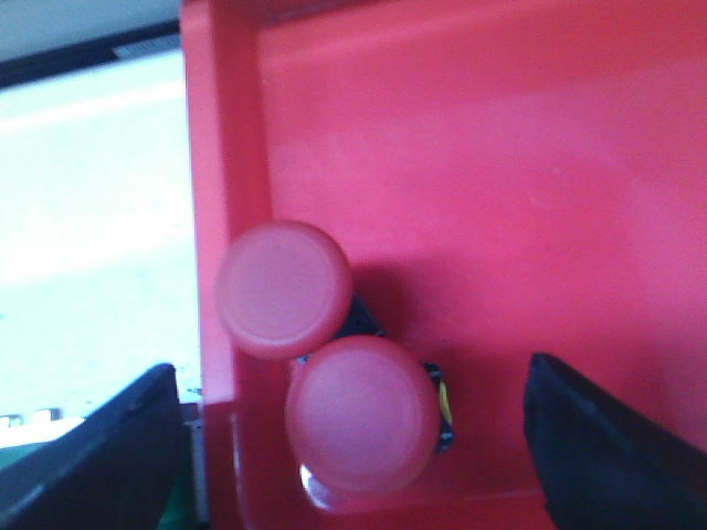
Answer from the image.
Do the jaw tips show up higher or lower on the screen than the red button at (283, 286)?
Lower

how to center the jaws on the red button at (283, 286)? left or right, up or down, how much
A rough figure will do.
2 cm to the left, then 1 cm up

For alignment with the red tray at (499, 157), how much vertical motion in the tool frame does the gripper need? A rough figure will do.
3 cm up

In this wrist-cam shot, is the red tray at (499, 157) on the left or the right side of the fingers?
Right

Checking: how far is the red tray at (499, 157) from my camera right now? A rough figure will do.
22 cm

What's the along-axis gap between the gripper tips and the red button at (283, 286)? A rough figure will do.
3 cm

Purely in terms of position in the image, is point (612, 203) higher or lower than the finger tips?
Higher

